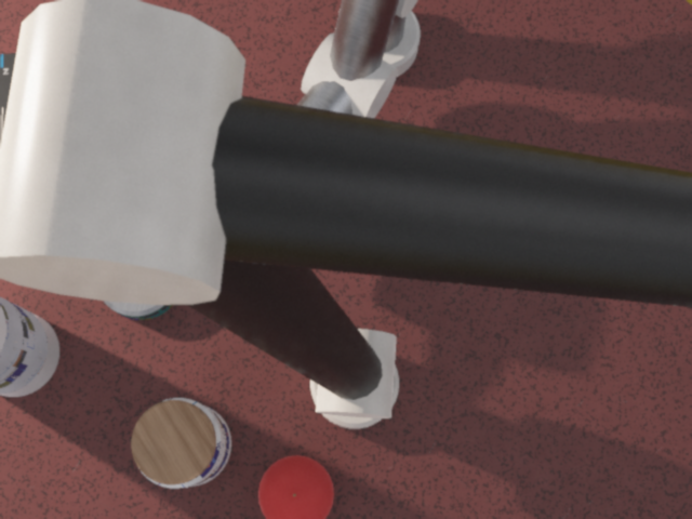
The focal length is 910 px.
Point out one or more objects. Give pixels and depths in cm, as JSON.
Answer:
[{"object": "jar", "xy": [181, 443], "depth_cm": 81.4}]

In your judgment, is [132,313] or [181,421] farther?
[132,313]

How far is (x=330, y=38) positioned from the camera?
886 millimetres

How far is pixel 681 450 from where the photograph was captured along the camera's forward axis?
36.44 inches

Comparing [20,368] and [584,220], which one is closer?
[584,220]

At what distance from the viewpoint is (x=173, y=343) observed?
94.5 centimetres

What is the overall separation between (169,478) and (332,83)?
0.397 metres

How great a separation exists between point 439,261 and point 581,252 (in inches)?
1.99

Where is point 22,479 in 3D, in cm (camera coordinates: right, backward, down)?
(-32.5, -91.3, 22.1)

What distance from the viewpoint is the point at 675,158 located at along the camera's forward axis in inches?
39.18

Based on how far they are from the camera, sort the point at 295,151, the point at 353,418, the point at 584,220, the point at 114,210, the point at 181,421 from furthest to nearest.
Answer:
the point at 353,418
the point at 181,421
the point at 584,220
the point at 295,151
the point at 114,210

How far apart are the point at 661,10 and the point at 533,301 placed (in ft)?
1.222

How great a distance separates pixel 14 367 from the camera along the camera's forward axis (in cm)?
83.2

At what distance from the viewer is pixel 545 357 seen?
94.5 centimetres

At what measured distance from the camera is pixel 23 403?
3.050 ft

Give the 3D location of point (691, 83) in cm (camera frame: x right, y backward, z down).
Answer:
(38.5, -101.5, -19.6)

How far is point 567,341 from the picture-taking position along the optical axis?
94.9 centimetres

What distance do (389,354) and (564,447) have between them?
241 mm
